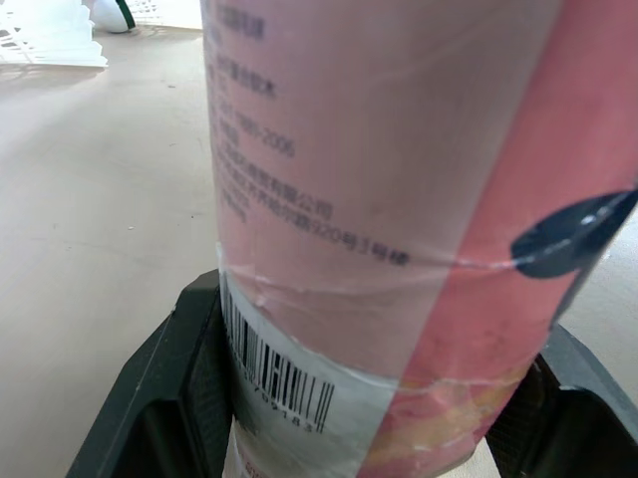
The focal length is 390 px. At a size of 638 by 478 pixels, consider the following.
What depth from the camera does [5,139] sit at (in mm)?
162

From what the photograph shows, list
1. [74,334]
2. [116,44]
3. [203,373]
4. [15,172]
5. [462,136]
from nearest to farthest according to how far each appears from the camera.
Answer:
[462,136] < [203,373] < [74,334] < [15,172] < [116,44]

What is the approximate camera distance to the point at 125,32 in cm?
27.5

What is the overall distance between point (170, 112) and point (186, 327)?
0.529ft

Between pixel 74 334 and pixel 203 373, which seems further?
pixel 74 334

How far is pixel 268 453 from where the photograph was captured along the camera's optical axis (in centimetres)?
6.7

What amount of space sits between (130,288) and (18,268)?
0.03 metres

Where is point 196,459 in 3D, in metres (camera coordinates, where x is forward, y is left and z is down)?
(0.062, 0.020, 0.035)

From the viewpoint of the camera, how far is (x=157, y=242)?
125 millimetres

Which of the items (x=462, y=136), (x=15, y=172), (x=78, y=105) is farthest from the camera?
(x=78, y=105)

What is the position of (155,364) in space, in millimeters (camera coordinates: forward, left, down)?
(61, 26, 20)

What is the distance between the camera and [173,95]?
0.21 m

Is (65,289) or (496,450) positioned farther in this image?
(65,289)

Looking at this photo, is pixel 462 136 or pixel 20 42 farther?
pixel 20 42

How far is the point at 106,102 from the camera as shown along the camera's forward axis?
0.20 meters

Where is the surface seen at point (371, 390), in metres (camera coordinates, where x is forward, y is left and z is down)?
(0.053, -0.007, 0.021)

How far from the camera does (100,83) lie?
0.695 feet

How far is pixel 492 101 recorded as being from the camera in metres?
0.04

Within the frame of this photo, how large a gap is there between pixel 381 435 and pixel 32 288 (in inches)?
4.06

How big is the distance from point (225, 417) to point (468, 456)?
0.04 meters

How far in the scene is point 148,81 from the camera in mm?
220
